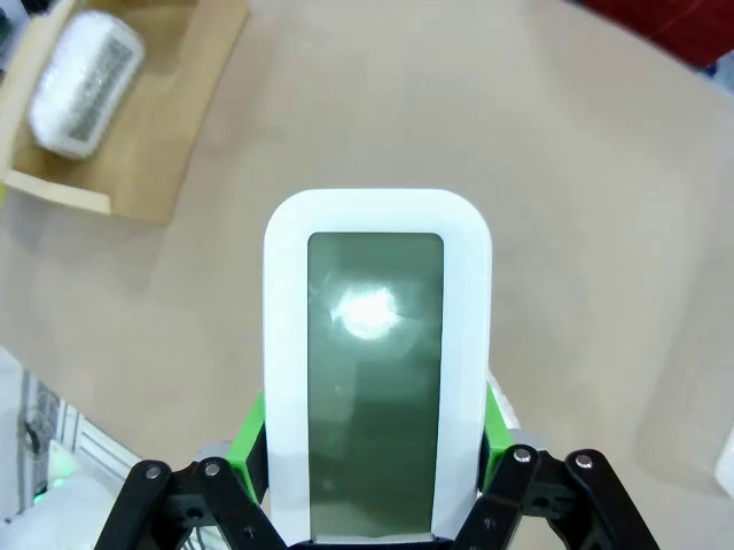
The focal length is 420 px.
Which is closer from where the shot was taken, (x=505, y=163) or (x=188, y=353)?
(x=505, y=163)

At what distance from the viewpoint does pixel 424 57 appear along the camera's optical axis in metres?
0.334

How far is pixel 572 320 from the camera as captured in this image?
0.322 m

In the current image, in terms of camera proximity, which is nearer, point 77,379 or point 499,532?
point 499,532

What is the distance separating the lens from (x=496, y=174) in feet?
1.079

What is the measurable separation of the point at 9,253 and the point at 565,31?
68.4 centimetres

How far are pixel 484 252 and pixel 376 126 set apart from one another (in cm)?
26.4

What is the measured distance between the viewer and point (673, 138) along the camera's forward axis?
30.7 cm

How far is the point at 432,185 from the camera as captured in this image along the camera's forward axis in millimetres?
335

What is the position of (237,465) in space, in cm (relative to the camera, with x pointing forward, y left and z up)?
(10.1, 3.5, -4.9)

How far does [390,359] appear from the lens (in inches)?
4.32

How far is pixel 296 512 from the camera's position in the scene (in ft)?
0.357

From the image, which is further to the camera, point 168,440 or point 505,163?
point 168,440

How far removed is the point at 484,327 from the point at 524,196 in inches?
10.01

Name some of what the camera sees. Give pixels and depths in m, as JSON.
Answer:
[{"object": "clock", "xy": [377, 367], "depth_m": 0.110}]

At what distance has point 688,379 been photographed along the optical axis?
30.7 cm

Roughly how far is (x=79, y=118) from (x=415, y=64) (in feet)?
1.066

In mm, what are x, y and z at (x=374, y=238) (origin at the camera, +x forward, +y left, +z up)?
(111, -2, 12)
